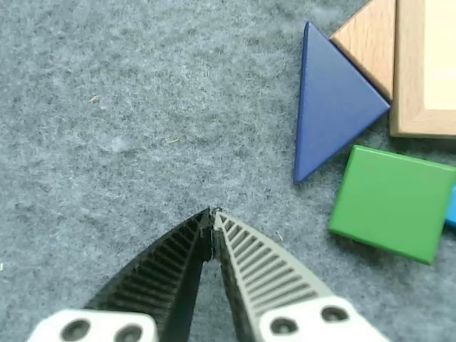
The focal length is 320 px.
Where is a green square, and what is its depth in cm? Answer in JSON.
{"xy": [393, 197], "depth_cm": 11.5}
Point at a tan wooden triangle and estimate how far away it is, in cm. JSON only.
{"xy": [365, 38], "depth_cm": 12.5}
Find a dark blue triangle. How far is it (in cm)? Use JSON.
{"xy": [339, 103], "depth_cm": 12.4}
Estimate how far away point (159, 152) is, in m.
0.137
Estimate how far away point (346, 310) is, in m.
0.074
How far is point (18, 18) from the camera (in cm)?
15.0
